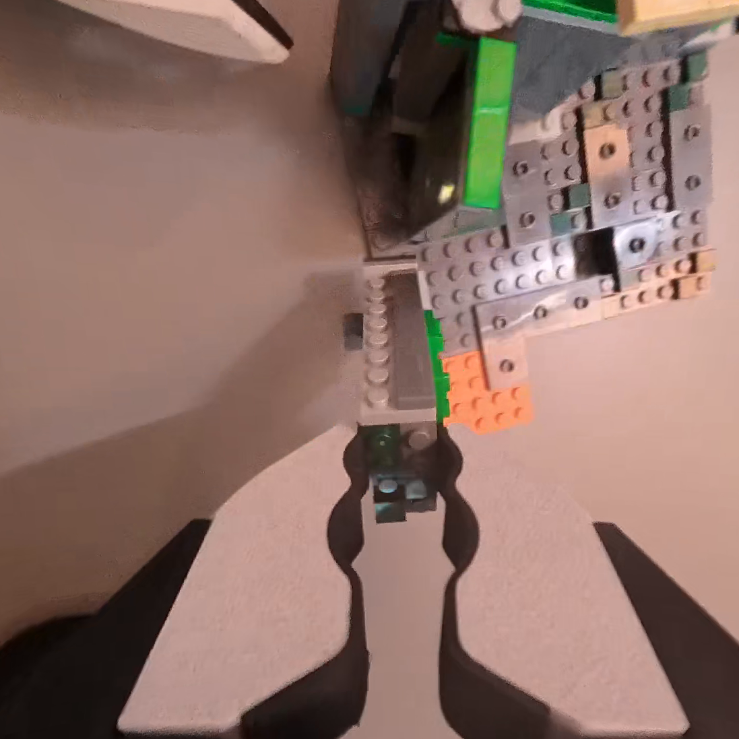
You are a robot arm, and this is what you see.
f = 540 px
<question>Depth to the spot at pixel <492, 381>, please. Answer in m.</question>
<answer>0.205 m from the camera.</answer>
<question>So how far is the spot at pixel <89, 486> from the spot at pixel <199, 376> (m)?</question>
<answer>The distance is about 0.056 m.</answer>
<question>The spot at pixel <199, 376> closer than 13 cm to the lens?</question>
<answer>no</answer>
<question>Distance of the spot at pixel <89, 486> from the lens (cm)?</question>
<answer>19.6 cm from the camera.</answer>
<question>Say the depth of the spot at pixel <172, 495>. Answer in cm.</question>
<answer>Maybe 20.0 cm.</answer>
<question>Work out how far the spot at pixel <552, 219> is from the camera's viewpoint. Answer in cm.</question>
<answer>About 20.5 cm.</answer>
